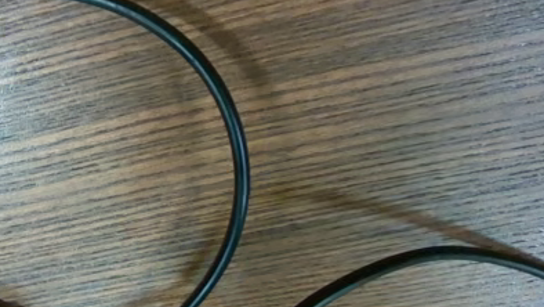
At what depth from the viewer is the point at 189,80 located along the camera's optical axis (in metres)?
0.105

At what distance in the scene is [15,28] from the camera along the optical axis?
9.6cm

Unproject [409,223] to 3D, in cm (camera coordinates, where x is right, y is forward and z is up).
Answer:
(3.6, 12.4, -1.9)

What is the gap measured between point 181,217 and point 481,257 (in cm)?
8.1

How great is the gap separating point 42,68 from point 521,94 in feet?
0.372

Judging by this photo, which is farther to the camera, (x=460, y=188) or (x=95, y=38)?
(x=460, y=188)

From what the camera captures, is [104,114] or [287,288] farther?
[287,288]

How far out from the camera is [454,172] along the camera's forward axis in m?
0.121

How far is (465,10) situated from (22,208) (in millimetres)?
117

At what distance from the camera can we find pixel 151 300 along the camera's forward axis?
0.123 metres

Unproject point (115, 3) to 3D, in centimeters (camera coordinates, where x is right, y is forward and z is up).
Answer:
(-3.4, 9.4, 3.2)

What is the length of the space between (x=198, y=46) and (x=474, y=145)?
2.83 inches

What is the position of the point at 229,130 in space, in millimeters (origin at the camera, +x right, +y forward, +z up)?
(-10, 105, 5)

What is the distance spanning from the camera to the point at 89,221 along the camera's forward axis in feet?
0.371

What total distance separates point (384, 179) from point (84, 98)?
77 mm

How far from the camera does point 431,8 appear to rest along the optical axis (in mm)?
107

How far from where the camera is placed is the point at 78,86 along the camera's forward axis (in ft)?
0.334

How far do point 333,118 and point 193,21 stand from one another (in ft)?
0.132

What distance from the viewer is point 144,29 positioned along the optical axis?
10.0 centimetres

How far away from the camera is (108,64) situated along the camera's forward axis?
10.1 cm

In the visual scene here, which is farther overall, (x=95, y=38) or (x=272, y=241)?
(x=272, y=241)
